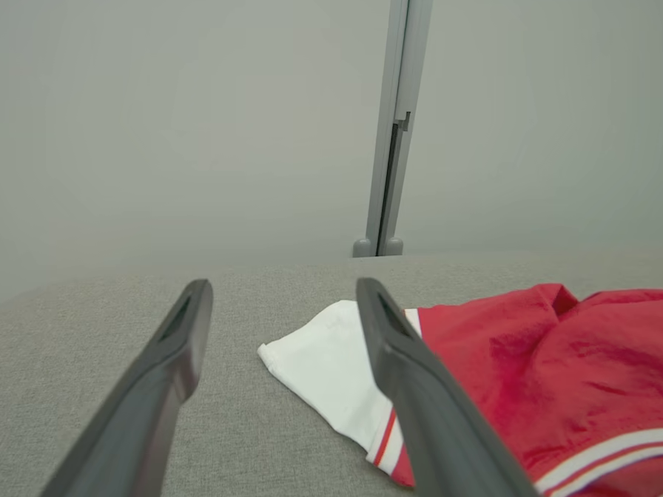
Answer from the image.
Q: Is pixel 228,117 nearer than 300 millimetres to the camera or not? Yes or no?
A: no
Q: Where along the depth axis is pixel 183,242, counting from the camera, in mm?
A: 742
Q: What's the range from the camera to pixel 44,282, in mm?
A: 720
Q: At what distance from the camera does pixel 54,15 appear, in mm?
A: 524
Q: Quick one: depth of pixel 615,274, in mm?
A: 465
Q: What's the camera's distance to pixel 85,271, in mm?
A: 727
Q: Checking: how far is pixel 228,117 from pixel 234,131, in mm?
A: 25
